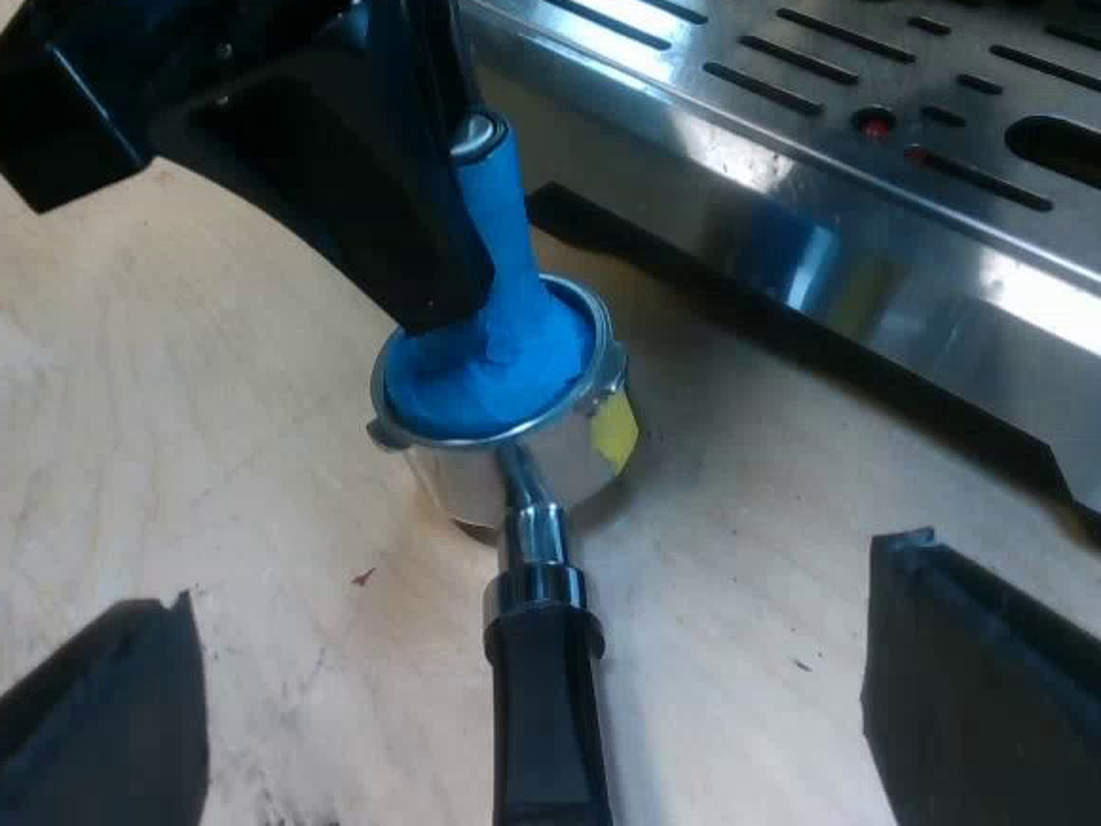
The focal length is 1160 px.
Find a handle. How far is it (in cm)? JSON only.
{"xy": [551, 783], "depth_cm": 21.6}
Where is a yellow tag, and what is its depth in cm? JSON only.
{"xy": [614, 426], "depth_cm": 26.2}
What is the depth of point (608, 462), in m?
0.268
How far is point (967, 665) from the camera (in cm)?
9.1
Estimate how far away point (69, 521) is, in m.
0.307
